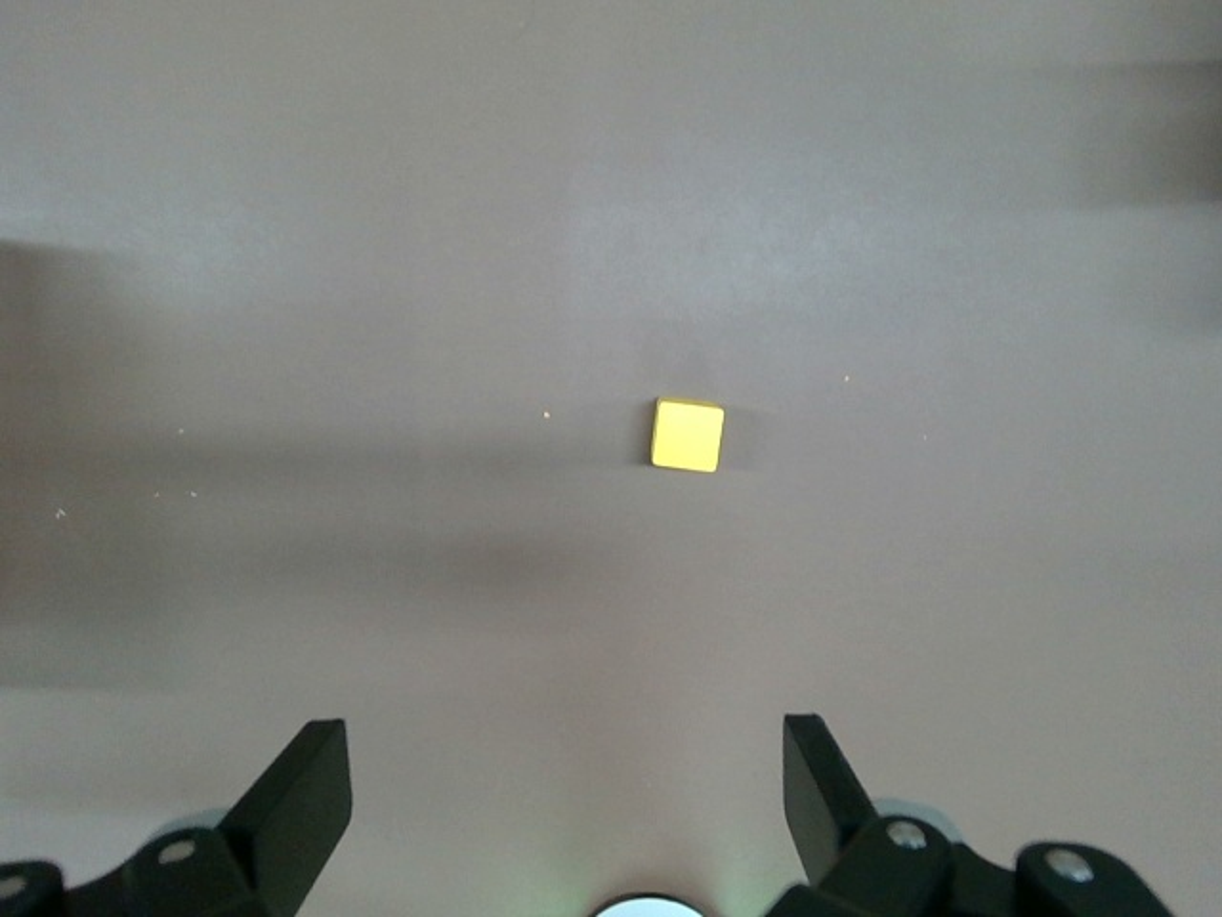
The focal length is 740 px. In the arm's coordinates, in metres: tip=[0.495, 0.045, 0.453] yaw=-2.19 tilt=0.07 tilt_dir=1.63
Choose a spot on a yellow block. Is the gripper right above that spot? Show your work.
Yellow block: at (684, 425)
Going straight down, the gripper lands at: (626, 445)
Error right in the image ~ 0.046 m
Error up in the image ~ 0.022 m
Image right, in the arm's axes = (cos(yaw), sin(yaw)) = (cos(-2.19), sin(-2.19)) = (-0.580, -0.814)
Image up, in the arm's axes = (-sin(yaw), cos(yaw)) = (0.814, -0.580)
Move = error right * image right + error up * image up = 0.046 * (-0.580, -0.814) + 0.022 * (0.814, -0.580) = (-0.009, -0.050) m
Target = tip + move = (0.495, 0.045) + (-0.009, -0.050) = (0.486, -0.005) m
Length of the move = sqrt((-0.009)**2 + (-0.050)**2) = 0.051 m
Lined up (within 0.02 m)? 0.051 >= 0.02, so no
